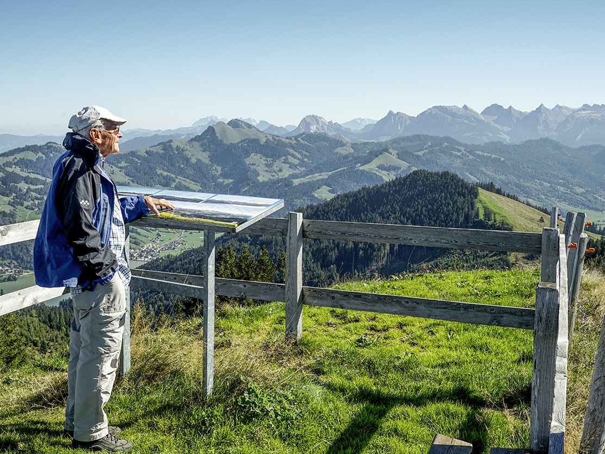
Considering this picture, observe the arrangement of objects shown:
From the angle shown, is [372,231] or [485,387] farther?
[372,231]

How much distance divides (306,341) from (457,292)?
484 centimetres

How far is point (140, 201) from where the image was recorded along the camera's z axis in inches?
180

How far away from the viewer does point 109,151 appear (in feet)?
13.0

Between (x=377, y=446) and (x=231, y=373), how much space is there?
5.41ft

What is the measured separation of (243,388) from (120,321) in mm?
1352

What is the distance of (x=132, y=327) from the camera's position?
6293 mm

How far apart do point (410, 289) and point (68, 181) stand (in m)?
8.44

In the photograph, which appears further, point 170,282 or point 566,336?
point 170,282

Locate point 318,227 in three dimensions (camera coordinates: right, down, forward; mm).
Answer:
(215, 0, 6552)

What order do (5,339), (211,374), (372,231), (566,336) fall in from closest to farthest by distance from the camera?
(566,336) < (211,374) < (372,231) < (5,339)

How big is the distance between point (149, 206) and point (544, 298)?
3352mm

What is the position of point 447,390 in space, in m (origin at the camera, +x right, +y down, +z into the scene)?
(1.56, 1.76, 5.24)

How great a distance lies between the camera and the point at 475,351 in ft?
21.9

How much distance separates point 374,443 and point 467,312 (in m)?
2.23

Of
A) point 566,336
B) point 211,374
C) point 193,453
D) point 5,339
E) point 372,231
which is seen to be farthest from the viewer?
point 5,339

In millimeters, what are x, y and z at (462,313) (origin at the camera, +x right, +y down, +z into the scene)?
(1921, 1036, 5829)

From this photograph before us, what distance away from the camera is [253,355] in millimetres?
5615

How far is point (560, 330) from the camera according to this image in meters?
3.39

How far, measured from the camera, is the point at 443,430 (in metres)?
4.44

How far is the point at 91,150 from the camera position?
3.67 meters

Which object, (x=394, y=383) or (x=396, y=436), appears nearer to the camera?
(x=396, y=436)

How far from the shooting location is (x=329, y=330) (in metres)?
7.60
